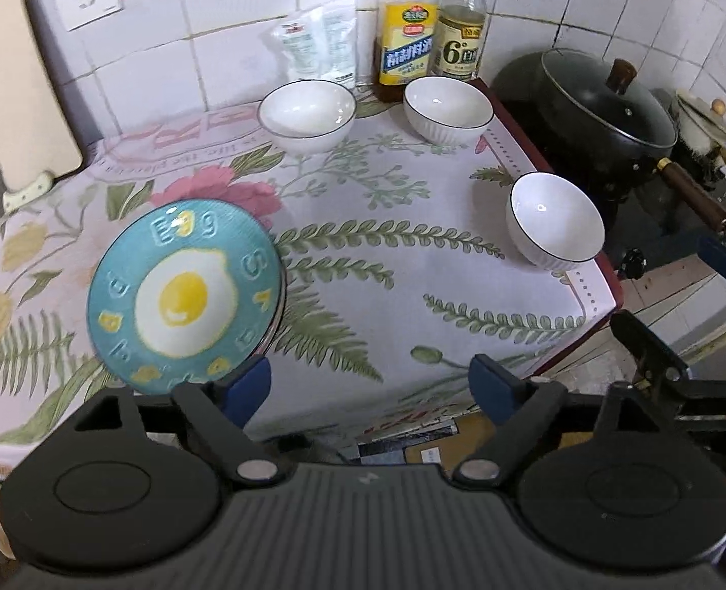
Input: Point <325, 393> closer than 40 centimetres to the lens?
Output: yes
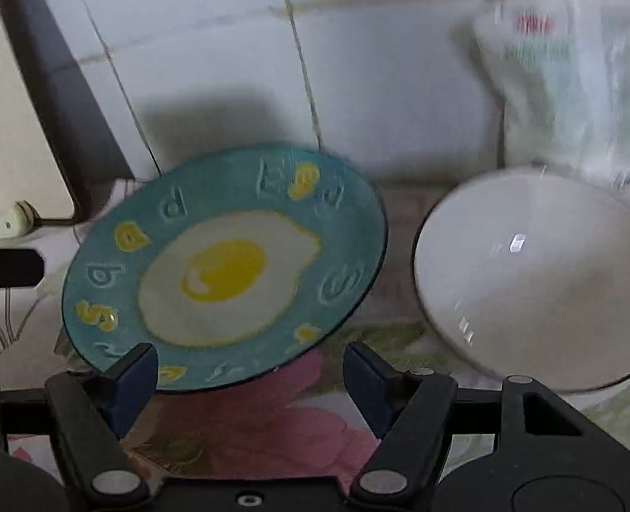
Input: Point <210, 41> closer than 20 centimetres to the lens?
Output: no
